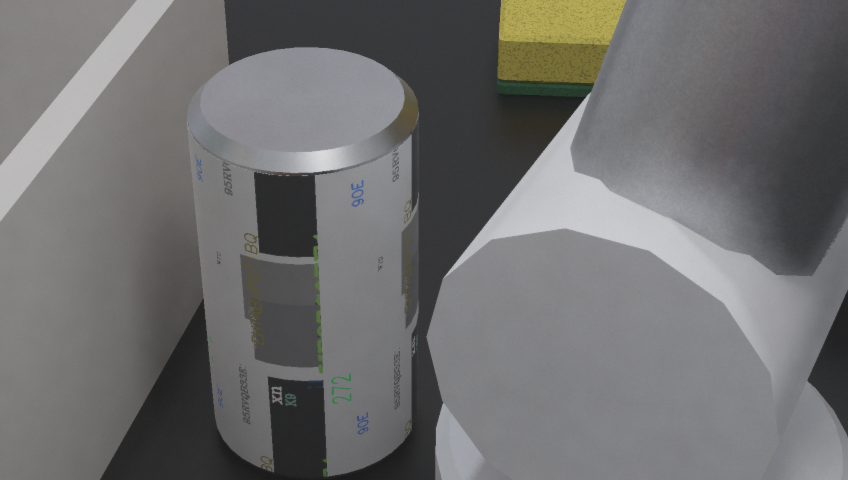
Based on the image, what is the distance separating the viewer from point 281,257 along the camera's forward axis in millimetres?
451

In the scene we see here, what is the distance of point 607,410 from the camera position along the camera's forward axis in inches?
15.92

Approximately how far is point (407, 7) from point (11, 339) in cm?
37.6

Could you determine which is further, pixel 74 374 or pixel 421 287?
pixel 421 287

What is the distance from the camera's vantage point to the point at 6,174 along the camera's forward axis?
1.407ft

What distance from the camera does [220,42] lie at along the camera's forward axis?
22.03 inches

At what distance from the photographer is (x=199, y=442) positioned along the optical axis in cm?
51.9

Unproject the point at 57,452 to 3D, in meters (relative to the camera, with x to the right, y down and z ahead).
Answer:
(-0.107, 0.062, 0.469)

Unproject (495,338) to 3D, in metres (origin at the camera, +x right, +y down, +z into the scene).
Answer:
(0.018, 0.025, 0.408)

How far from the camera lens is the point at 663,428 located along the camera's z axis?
39.9 cm

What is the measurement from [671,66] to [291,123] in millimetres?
124

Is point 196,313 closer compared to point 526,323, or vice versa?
point 526,323

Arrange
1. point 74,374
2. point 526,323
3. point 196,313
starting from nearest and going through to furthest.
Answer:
point 526,323 → point 74,374 → point 196,313

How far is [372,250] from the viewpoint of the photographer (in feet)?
1.500

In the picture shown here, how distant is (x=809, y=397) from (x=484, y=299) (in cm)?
13.5

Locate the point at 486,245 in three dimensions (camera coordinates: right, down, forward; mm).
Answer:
(15, 1, 393)

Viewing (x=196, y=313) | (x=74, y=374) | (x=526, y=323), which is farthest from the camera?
(x=196, y=313)

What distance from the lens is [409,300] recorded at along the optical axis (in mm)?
485

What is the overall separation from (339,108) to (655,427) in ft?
0.420

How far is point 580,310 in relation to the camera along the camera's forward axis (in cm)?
39.1

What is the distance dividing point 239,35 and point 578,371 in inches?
15.01

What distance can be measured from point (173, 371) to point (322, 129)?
0.461ft

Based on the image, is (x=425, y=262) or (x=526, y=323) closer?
(x=526, y=323)
